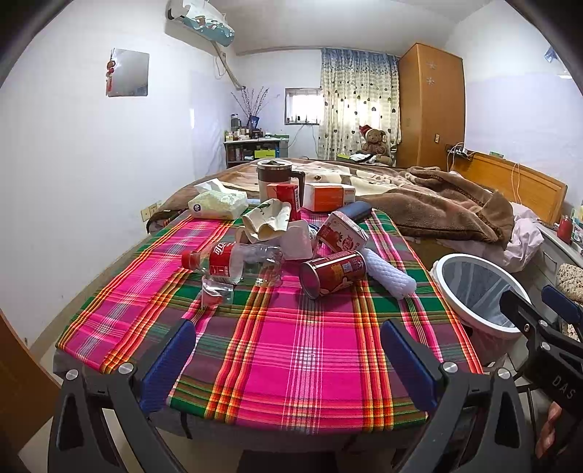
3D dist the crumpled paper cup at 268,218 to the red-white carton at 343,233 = 13 centimetres
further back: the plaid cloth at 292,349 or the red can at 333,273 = the red can
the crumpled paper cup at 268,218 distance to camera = 38 centimetres
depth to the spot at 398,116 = 212 centimetres
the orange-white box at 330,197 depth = 55 centimetres
